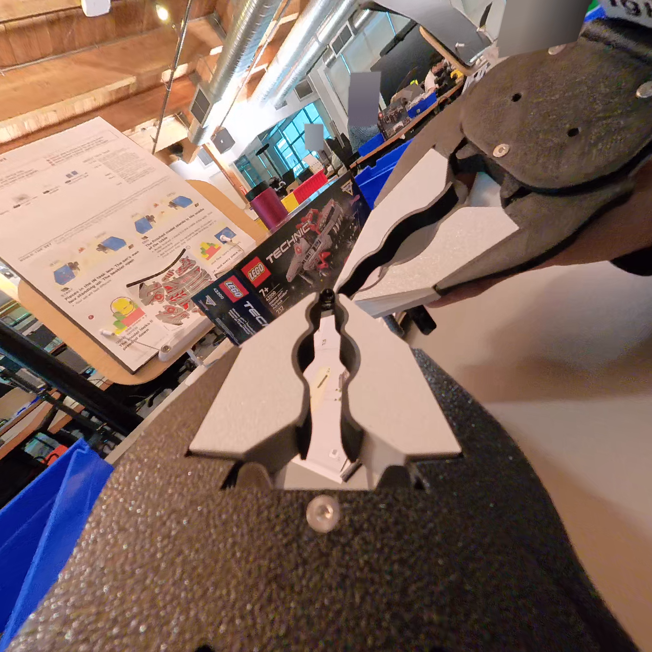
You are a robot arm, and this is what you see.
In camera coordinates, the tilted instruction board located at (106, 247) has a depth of 42.6 centimetres.
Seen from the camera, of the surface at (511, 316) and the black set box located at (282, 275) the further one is the black set box located at (282, 275).
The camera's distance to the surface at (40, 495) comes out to 27.7 centimetres.
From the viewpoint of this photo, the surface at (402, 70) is 448.3 centimetres away.
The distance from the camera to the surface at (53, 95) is 312.6 centimetres.
